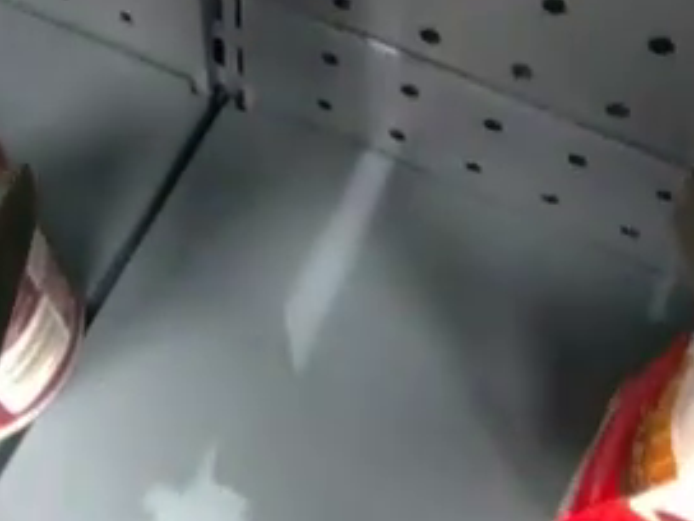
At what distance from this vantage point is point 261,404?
233mm

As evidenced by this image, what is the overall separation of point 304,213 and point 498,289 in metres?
0.063

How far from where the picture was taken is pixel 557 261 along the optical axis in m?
0.261

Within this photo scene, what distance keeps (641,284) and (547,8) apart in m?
0.099

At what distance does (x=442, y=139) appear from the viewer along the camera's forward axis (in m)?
0.252

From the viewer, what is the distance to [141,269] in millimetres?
246

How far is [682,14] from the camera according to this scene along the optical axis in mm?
185

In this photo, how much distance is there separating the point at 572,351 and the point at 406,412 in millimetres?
53

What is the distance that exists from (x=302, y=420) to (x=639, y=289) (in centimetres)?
10.9

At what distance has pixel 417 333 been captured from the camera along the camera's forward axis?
0.808 ft

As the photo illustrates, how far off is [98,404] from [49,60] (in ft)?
0.401

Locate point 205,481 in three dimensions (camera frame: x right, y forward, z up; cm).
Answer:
(-3.8, 22.4, -5.8)

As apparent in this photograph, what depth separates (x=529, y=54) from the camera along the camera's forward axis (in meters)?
0.212

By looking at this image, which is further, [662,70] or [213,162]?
[213,162]

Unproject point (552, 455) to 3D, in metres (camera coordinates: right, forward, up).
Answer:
(0.056, 0.238, -0.053)

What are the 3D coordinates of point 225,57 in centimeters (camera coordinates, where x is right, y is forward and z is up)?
(-4.0, 26.5, 6.6)

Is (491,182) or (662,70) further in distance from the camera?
(491,182)

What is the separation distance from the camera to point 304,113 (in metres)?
0.270

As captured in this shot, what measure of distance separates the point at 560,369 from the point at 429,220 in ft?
0.191

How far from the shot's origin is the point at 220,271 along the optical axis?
24.7 cm
